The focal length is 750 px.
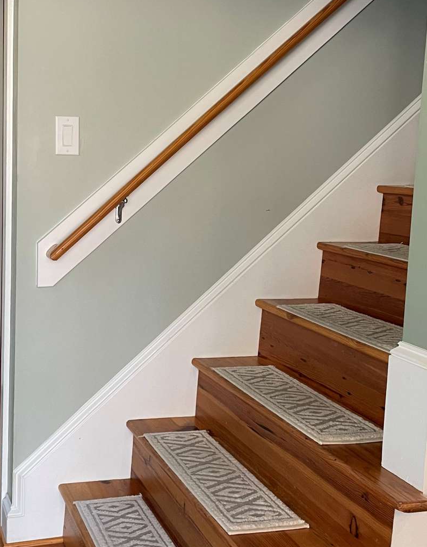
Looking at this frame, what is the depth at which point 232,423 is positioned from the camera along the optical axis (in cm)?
232

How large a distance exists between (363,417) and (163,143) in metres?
1.04

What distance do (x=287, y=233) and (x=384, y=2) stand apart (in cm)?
86

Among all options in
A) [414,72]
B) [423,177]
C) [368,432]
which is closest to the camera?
[423,177]

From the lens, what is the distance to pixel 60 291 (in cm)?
237

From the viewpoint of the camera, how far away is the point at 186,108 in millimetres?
2451

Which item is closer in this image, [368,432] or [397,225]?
[368,432]

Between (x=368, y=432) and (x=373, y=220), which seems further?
(x=373, y=220)

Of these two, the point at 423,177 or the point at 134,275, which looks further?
the point at 134,275

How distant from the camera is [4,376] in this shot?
8.22 feet

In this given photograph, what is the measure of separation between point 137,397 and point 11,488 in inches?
19.9

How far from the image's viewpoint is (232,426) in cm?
232

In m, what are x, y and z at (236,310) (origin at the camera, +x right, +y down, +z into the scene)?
(0.08, 0.13, 2.62)

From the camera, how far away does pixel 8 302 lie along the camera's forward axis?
237 cm

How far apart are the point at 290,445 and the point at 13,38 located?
1454 mm

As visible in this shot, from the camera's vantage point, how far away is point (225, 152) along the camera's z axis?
8.28 feet

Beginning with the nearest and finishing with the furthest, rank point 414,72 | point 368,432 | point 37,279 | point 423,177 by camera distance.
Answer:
point 423,177
point 368,432
point 37,279
point 414,72

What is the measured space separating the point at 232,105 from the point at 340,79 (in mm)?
423

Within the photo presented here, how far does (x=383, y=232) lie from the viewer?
277 centimetres

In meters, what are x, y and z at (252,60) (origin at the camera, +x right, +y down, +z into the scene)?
(0.13, -0.70, 2.50)

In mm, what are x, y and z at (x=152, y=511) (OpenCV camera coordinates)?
(-189, 732, 2299)

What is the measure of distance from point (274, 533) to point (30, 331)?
998mm

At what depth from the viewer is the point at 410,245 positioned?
1.64 metres
